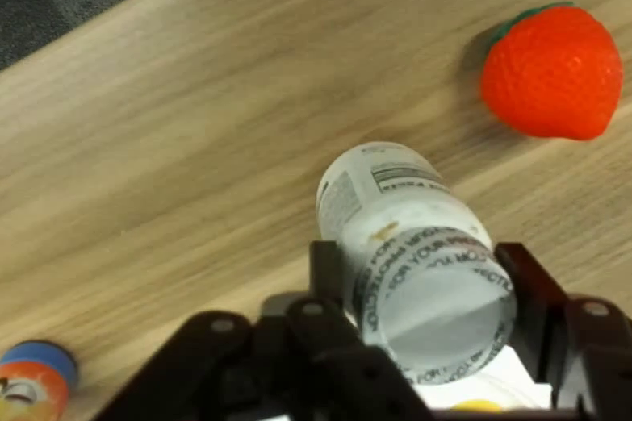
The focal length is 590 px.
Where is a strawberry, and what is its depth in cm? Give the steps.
Pixel: (554, 73)
Edges: (518, 15), (579, 140)
Apparent span = sqrt((579 - 518)^2 + (140 - 15)^2) = 139 px
True span: about 4.7 cm
Distance from the camera = focal length * true span / apparent span = 590 * 4.7 / 139 = 19.9 cm
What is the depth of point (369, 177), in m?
0.185
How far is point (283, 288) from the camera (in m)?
0.257
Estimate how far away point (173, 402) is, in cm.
9.5
